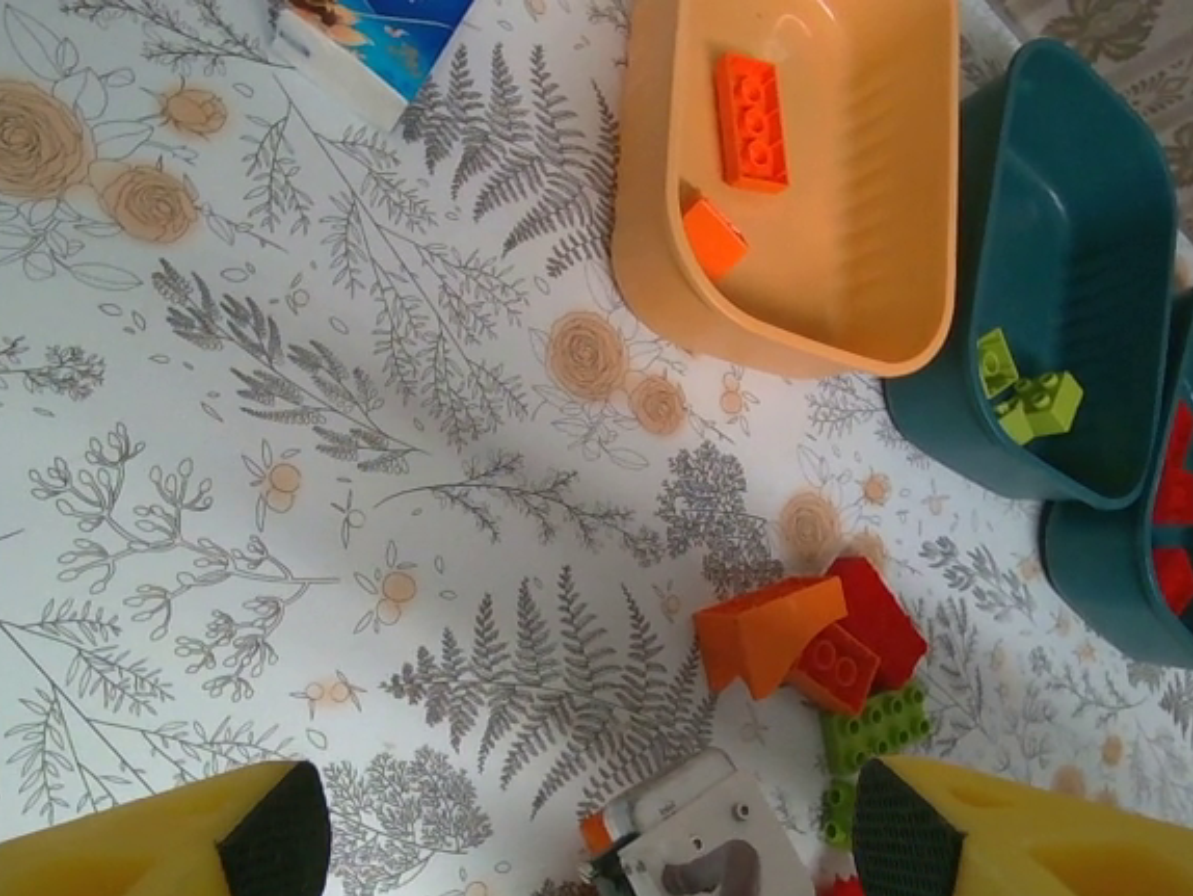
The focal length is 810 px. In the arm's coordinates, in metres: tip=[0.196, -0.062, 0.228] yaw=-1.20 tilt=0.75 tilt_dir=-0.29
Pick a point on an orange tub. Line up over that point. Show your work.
Orange tub: at (651, 250)
Spot straight below the gripper: (276, 664)
Gap right in the image: about 0.130 m
Gap up in the image: about 0.159 m
Image right, in the arm's axes = (cos(yaw), sin(yaw)) = (cos(-1.20), sin(-1.20)) = (0.362, -0.932)
Image up, in the arm's axes = (-sin(yaw), cos(yaw)) = (0.932, 0.362)
Move = gap right * image right + gap up * image up = 0.130 * (0.362, -0.932) + 0.159 * (0.932, 0.362) = (0.195, -0.064) m
New position = tip + move = (0.196, -0.062) + (0.195, -0.064) = (0.391, -0.126) m
Distance to move = sqrt(0.195^2 + (-0.064)^2) = 0.205 m
Already lined up (within 0.02 m)? 0.205 >= 0.02, so no
